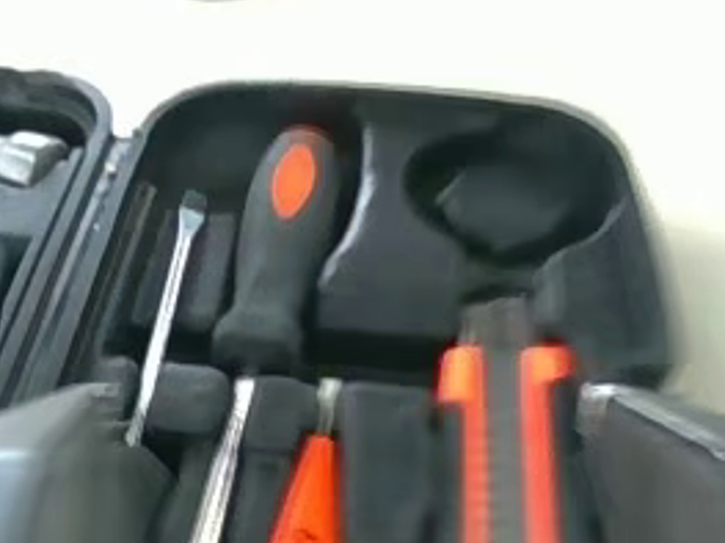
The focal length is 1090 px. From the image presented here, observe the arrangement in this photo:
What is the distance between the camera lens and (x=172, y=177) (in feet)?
1.029

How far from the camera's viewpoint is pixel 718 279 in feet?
1.026

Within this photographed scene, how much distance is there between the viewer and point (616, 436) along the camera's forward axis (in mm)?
112

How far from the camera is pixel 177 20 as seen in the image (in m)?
0.420

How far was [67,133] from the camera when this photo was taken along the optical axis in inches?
13.16

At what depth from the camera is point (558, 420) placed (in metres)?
0.245

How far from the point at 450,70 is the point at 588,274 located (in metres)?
0.135

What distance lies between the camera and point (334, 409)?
0.248 meters

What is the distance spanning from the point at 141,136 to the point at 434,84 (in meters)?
0.117

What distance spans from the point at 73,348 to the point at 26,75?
0.121 meters

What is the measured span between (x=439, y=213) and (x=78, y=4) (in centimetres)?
20.3

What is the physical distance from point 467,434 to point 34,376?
9.9 centimetres

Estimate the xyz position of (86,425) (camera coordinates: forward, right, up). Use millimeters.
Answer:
(96, -25, -14)

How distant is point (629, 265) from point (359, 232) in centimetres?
6.8

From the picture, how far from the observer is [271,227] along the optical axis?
285mm

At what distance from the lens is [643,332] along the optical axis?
26.2 centimetres

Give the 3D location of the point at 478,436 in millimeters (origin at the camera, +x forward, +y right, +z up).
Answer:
(241, 25, -37)

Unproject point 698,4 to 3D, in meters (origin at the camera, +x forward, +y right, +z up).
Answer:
(0.424, 0.123, 0.098)
